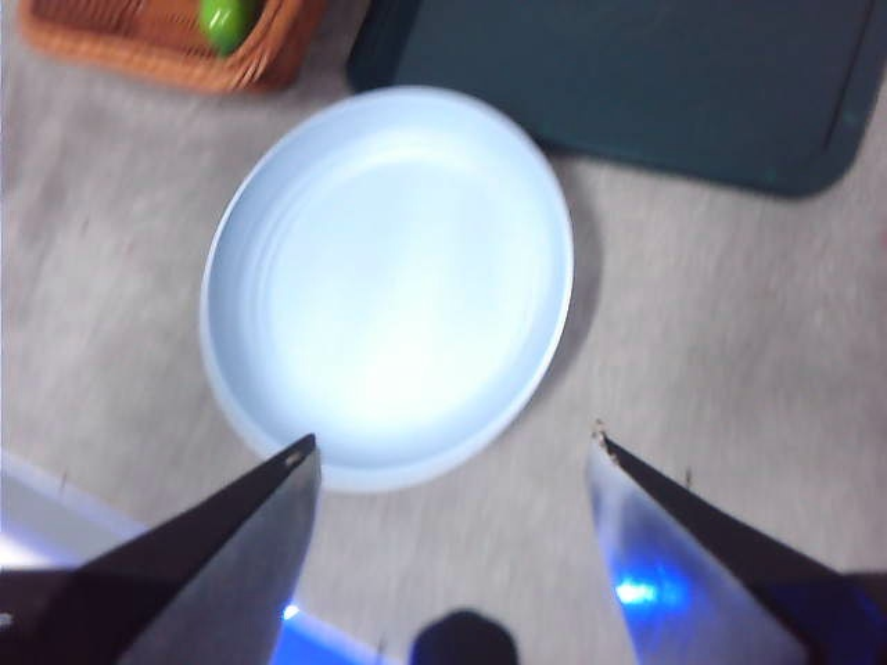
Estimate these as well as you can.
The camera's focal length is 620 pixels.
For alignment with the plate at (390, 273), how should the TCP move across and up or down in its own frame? left 3.5 centimetres and down 2.1 centimetres
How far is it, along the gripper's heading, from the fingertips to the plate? 21.9 centimetres
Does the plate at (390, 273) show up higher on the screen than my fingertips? yes
